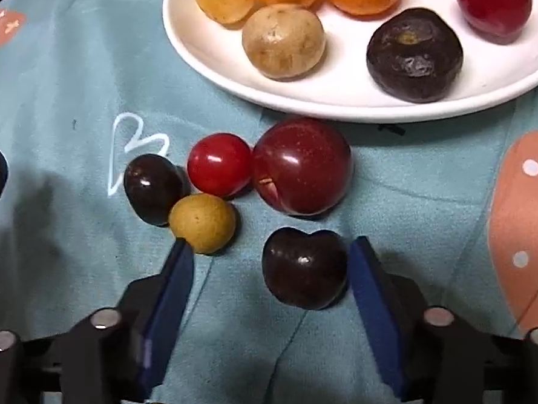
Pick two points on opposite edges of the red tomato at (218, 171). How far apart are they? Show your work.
Actual size ≈ 2.7 cm
Opposite edges: (212, 194), (230, 133)
Size in pixels = √((230 − 212)² + (194 − 133)²) = 64 px
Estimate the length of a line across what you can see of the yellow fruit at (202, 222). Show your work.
Actual size ≈ 2.8 cm
Opposite edges: (171, 207), (233, 238)
Size in pixels = √((233 − 171)² + (238 − 207)²) = 69 px
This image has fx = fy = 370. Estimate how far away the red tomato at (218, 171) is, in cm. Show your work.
Distance = focal length × actual size / size in pixels = 370 × 2.7 / 64 = 15.6 cm
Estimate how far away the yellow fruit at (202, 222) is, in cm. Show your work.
Distance = focal length × actual size / size in pixels = 370 × 2.8 / 69 = 15.0 cm
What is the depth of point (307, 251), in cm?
12.2
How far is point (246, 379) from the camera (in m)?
0.122
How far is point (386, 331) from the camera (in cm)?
7.6
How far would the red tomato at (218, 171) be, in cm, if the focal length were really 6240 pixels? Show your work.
Distance = focal length × actual size / size in pixels = 6240 × 2.7 / 64 = 263.2 cm
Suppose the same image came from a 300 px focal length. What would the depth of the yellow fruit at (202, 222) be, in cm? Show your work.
Distance = focal length × actual size / size in pixels = 300 × 2.8 / 69 = 12.2 cm
